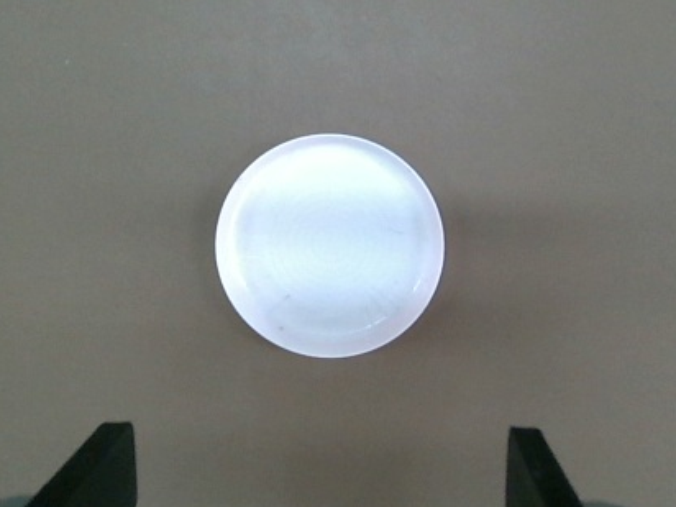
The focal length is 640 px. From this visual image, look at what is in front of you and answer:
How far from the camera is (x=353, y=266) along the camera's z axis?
0.533 meters

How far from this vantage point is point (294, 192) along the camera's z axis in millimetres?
520

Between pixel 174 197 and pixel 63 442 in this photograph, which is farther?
pixel 63 442

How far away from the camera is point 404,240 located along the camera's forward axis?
526mm

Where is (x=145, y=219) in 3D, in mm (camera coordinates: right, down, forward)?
(-160, -29, 534)

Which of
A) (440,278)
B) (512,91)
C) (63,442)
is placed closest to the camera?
(512,91)

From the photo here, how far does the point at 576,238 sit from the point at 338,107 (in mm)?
228

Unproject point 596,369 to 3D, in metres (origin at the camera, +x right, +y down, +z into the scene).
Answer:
(0.226, 0.101, 0.551)

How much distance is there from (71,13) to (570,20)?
1.310 feet

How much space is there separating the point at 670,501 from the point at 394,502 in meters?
0.250

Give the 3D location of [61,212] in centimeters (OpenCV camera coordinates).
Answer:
(-22.9, -3.5, 53.5)

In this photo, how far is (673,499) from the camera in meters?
0.573

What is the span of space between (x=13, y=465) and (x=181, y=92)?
36.1 cm

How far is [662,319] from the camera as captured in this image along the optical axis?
540 mm

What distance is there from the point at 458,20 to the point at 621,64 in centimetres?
13.8

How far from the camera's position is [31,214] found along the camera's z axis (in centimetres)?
53.6

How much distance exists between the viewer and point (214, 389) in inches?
22.20

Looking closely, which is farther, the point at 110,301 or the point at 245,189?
the point at 110,301

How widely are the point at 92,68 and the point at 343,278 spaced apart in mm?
265

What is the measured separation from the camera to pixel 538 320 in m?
0.543

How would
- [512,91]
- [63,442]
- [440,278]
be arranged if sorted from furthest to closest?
[63,442] > [440,278] > [512,91]

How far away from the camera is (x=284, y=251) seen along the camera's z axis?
531 mm

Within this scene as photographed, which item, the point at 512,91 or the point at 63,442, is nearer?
the point at 512,91
